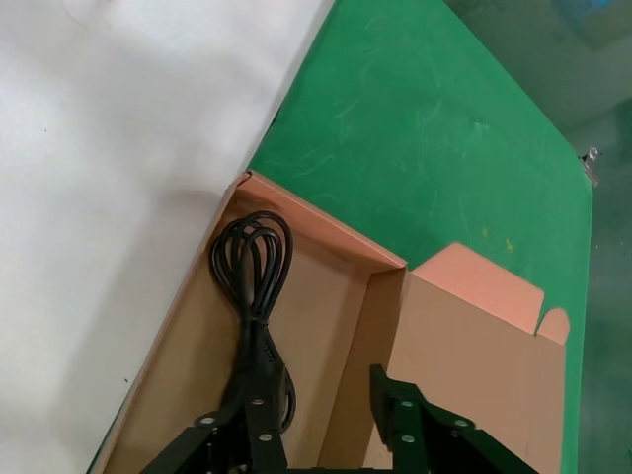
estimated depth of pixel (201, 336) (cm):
30.6
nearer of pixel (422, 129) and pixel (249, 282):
pixel (249, 282)
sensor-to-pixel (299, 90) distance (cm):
40.6
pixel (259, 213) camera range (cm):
33.5
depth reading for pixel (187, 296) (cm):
30.6
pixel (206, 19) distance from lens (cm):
36.9
